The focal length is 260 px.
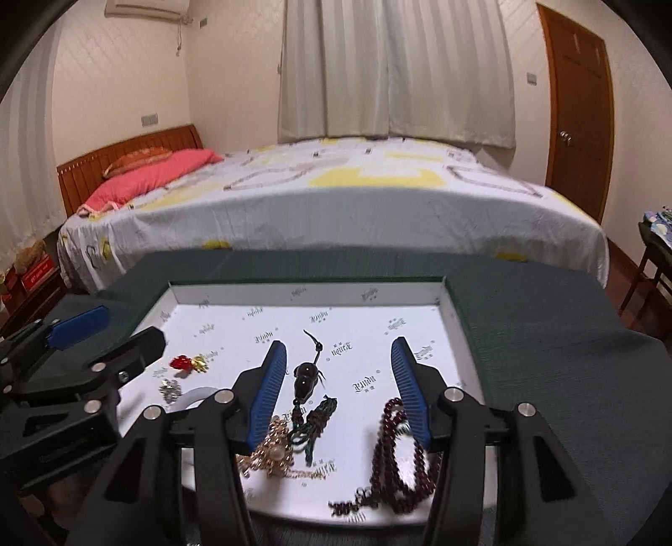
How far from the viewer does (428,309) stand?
0.251 metres

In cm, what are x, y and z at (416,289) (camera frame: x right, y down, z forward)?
(7.7, 0.6, 25.0)

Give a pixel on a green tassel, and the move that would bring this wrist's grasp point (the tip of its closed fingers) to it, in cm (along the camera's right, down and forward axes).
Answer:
(319, 420), offset (-1.4, 5.9, 3.1)

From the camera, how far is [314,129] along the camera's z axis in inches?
61.34

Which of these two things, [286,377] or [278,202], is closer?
[286,377]

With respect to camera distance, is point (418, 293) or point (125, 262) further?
point (125, 262)

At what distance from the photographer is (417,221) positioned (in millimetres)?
396

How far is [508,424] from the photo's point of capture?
2.19 inches

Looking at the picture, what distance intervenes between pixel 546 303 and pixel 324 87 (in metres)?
1.795

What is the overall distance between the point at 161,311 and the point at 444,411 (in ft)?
1.035

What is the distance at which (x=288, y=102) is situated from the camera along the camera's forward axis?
1.467 meters

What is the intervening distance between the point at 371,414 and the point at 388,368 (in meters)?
0.044

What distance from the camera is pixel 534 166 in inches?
53.99

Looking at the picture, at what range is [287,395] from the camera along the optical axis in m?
0.185

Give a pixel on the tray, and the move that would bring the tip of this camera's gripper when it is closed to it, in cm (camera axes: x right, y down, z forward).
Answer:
[294,294], offset (-4.7, -2.4, 13.7)

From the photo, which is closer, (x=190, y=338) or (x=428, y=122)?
(x=190, y=338)

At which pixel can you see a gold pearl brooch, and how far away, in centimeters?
(273, 454), 13.8 centimeters

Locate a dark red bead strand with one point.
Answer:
[395,454]

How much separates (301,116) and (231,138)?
65.3 cm

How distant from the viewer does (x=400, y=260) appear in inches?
14.86

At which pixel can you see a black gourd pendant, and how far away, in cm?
[305, 380], 18.7 cm

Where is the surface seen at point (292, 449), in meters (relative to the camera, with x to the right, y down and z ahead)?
(-0.031, 0.112, 0.145)
